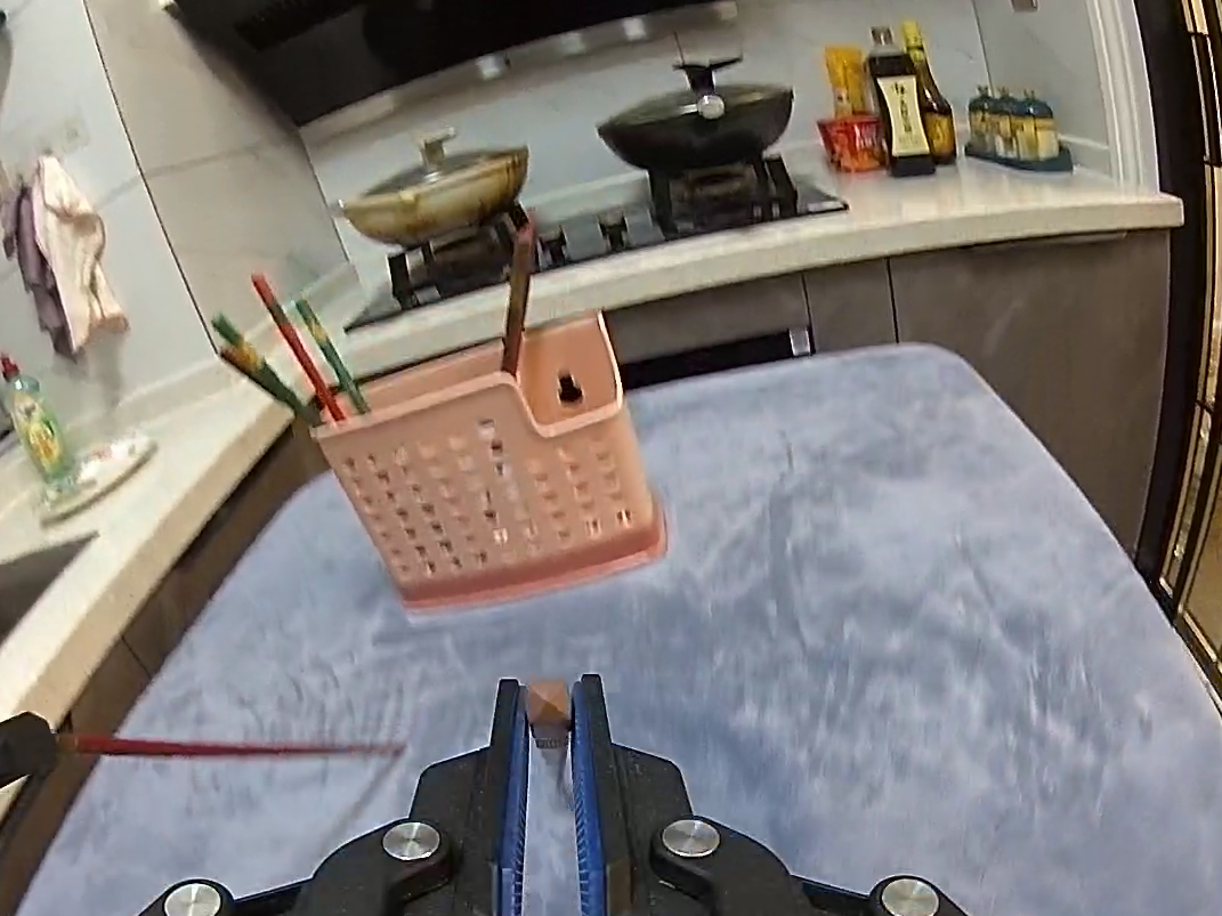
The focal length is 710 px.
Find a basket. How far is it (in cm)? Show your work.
Pixel: (487, 485)
Edges: (360, 517), (633, 432)
Size in pixels = sqrt((633 - 360)^2 + (517 - 432)^2) = 286 px
Real size: about 18.2 cm
Distance from the camera = focal length * real size / size in pixels = 710 * 18.2 / 286 = 45.2 cm
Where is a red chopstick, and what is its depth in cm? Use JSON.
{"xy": [240, 752], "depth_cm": 40.4}
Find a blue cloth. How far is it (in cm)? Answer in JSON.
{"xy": [892, 649], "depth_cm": 31.9}
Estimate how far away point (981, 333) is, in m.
0.830
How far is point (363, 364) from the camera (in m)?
0.933
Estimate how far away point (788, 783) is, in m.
0.280
